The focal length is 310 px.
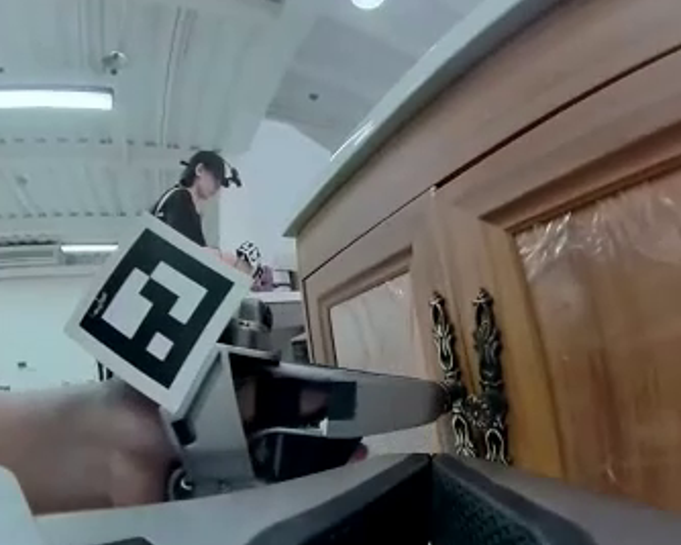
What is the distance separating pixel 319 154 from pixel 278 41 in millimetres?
2730

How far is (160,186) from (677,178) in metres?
4.771

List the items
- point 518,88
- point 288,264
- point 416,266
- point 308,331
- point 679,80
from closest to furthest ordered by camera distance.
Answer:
point 679,80, point 518,88, point 416,266, point 308,331, point 288,264

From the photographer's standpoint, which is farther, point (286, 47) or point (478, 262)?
point (286, 47)

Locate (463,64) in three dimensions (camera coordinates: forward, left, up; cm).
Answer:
(19.2, -8.0, 15.4)

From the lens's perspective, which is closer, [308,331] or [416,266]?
[416,266]

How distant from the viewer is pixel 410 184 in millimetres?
253

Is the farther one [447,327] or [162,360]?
[447,327]

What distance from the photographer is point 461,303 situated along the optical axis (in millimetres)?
200

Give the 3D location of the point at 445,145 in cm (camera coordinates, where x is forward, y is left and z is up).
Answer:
(21.7, -7.5, 9.8)

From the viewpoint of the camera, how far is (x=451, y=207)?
21.0 cm

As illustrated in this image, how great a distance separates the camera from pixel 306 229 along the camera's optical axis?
0.443 m

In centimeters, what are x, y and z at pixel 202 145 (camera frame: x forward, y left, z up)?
(341.1, 156.8, 139.3)

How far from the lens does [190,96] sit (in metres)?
2.707

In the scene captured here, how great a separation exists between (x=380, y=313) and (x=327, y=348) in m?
0.133

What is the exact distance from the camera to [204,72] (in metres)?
2.462

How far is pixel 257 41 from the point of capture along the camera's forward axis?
6.773 feet

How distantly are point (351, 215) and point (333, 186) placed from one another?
0.163 feet

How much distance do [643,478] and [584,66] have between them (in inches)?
9.13

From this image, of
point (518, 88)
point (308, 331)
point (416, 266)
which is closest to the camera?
point (518, 88)

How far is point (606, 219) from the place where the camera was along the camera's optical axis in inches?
4.65

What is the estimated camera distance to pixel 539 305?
0.152 m

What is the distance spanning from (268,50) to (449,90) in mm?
2509
